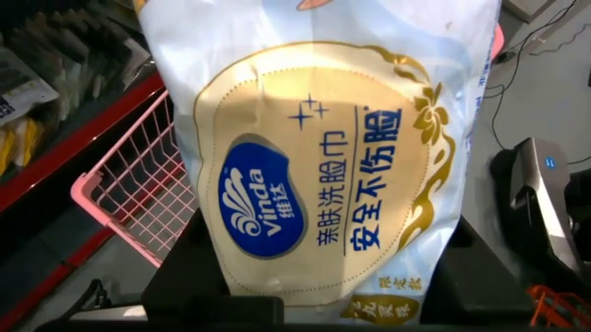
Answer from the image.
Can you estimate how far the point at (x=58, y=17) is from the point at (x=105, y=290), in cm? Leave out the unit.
80.1
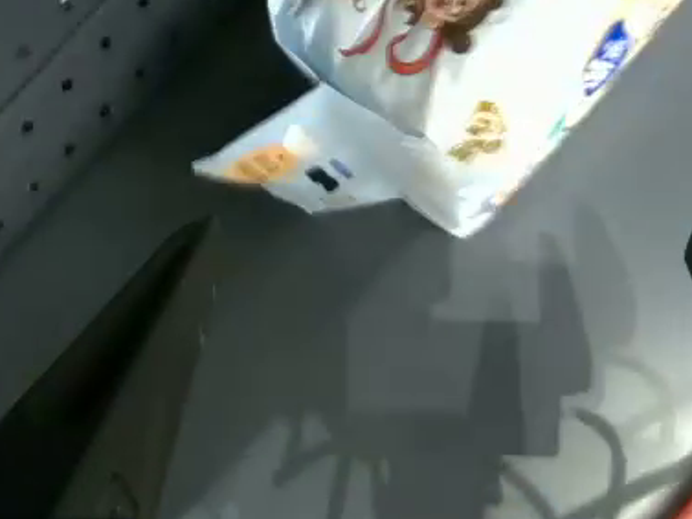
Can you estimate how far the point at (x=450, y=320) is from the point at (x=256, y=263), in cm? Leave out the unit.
9.4
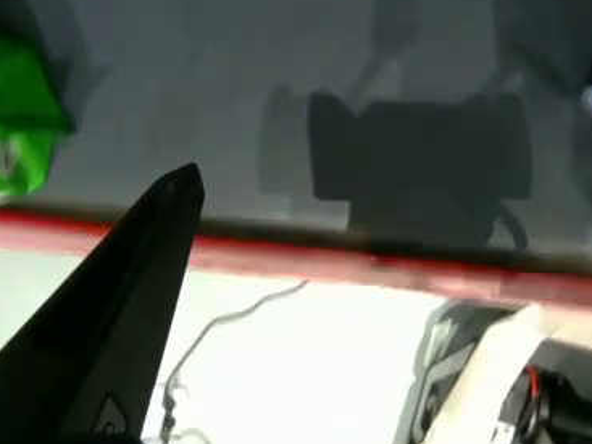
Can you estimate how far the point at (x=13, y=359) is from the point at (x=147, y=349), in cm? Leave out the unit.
2.6
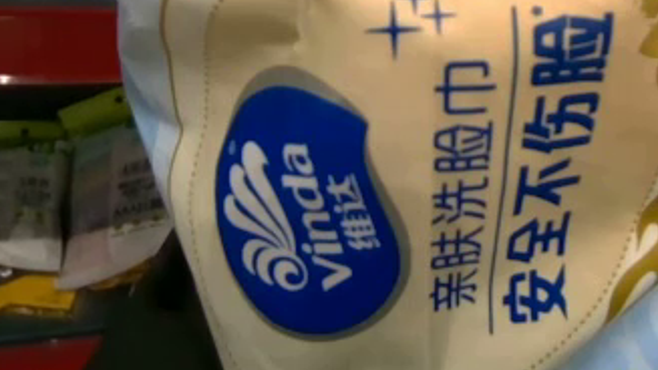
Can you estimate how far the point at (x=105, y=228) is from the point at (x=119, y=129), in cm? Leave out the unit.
11.2
